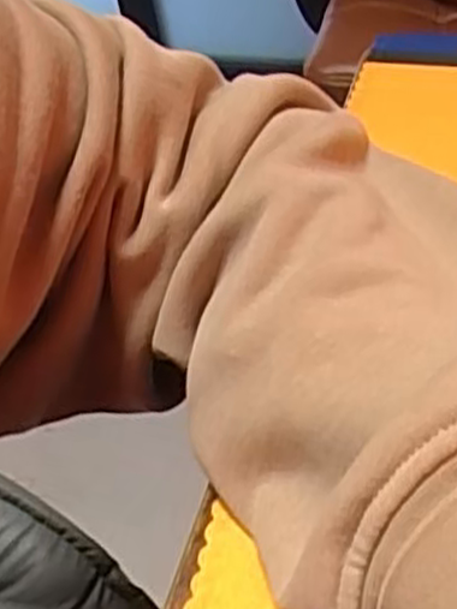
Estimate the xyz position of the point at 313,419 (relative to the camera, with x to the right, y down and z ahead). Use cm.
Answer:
(2.1, 2.9, 22.7)

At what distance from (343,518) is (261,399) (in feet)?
0.156

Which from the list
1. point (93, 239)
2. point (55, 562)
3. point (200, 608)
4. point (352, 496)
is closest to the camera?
point (352, 496)

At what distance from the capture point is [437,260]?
0.894 feet

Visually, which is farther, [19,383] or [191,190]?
[19,383]

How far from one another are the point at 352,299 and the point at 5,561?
0.344 m

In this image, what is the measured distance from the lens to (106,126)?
266 mm

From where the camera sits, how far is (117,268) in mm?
286

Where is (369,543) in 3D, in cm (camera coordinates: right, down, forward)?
(3.1, 5.3, 19.9)

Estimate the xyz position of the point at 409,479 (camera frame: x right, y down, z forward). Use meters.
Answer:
(0.039, 0.038, 0.194)

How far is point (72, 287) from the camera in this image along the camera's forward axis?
0.958ft

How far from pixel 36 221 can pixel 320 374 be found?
3.49 inches

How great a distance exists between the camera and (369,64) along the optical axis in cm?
42.9

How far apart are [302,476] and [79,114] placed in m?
0.120

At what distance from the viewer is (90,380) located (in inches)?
13.34

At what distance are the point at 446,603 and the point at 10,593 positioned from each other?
380 mm

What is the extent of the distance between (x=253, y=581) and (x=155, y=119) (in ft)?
0.455

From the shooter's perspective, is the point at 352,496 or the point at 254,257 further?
the point at 254,257

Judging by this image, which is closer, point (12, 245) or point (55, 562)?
point (12, 245)

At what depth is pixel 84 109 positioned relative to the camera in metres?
0.263

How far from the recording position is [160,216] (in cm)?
27.8

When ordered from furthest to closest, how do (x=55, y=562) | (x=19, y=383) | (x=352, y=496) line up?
1. (x=55, y=562)
2. (x=19, y=383)
3. (x=352, y=496)

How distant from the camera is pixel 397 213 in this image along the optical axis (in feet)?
0.959
